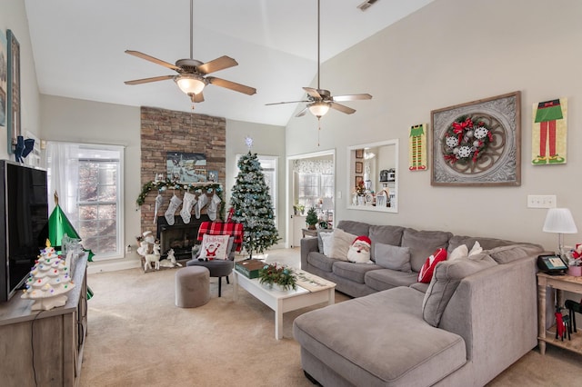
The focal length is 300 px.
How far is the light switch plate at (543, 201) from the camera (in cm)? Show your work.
Endpoints: (527, 201), (556, 201)
Actual span ≈ 29.1 cm
Span in pixels = 556 - 527 = 29 px
Distance = focal length · actual span / span in pixels = 300 · 29.1 / 29 = 301.0 cm
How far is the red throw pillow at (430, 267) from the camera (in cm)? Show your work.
Endpoints: (444, 248), (419, 282)
Actual span ≈ 42.7 cm
Span in pixels = √((444 - 419)² + (282 - 248)²) = 42 px
Distance = focal length · actual span / span in pixels = 300 · 42.7 / 42 = 305.0 cm
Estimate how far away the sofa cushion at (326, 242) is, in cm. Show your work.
Endpoints: (327, 230), (326, 256)
Actual span ≈ 39.3 cm
Span in pixels = √((327 - 326)² + (256 - 230)²) = 26 px
Distance = focal length · actual span / span in pixels = 300 · 39.3 / 26 = 453.5 cm
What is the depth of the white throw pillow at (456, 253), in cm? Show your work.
Endpoints: (447, 257), (468, 251)
Actual span ≈ 21.6 cm
Span in pixels = √((468 - 447)² + (257 - 251)²) = 22 px
Distance = focal length · actual span / span in pixels = 300 · 21.6 / 22 = 294.5 cm
